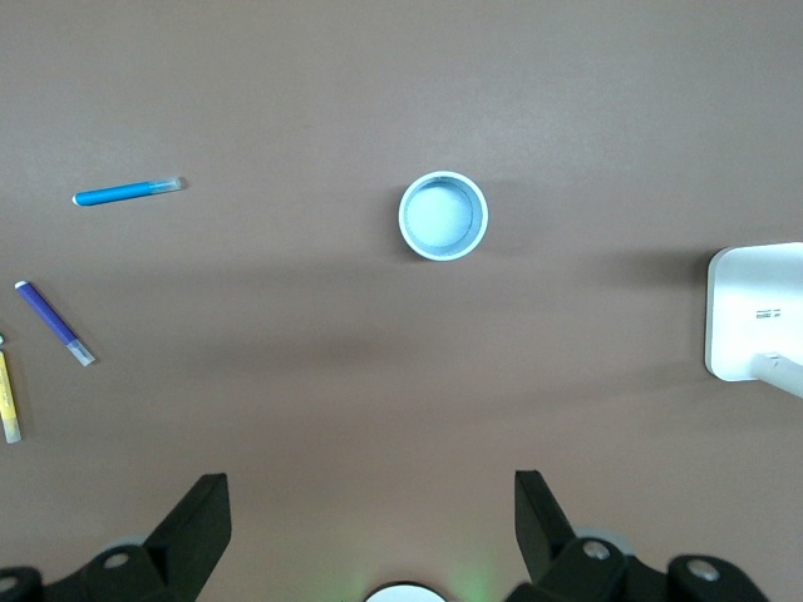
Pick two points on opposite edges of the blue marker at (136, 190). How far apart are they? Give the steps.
Physical size ≈ 13.5 cm
Edges: (73, 201), (181, 183)
Apparent size = √((181 − 73)² + (201 − 183)²) = 109 px
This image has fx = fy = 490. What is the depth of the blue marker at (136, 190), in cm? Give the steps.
Depth = focal length × physical size ÷ apparent size = 490 × 13.5 ÷ 109 = 60.7 cm
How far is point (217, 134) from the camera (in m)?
0.573
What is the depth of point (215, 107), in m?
0.566
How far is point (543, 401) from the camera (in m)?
0.637
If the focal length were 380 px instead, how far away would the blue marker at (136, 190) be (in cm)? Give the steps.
Depth = focal length × physical size ÷ apparent size = 380 × 13.5 ÷ 109 = 47.1 cm
